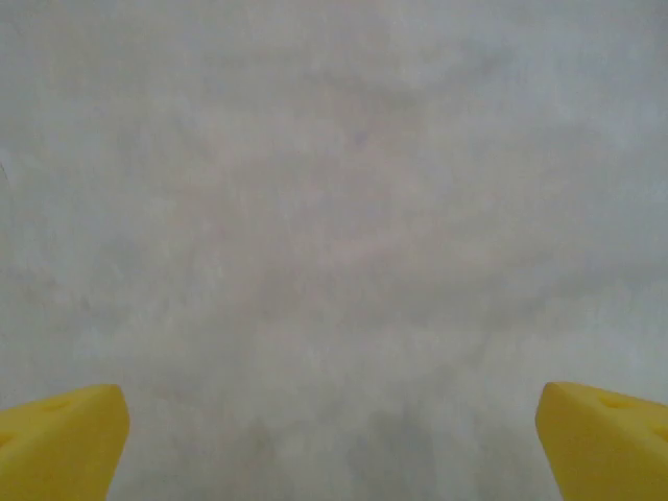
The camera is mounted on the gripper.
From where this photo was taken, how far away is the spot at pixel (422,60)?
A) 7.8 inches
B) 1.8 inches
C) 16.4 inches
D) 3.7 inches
A

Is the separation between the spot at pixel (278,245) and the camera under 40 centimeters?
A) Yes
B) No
A

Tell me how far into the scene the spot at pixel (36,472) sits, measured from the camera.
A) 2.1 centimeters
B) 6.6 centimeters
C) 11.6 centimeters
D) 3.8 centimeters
B

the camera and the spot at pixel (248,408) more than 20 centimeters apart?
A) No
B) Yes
A

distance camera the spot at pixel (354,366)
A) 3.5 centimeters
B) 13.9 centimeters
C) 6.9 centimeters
B

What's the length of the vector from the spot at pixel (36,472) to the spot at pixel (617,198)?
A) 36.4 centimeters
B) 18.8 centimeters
B

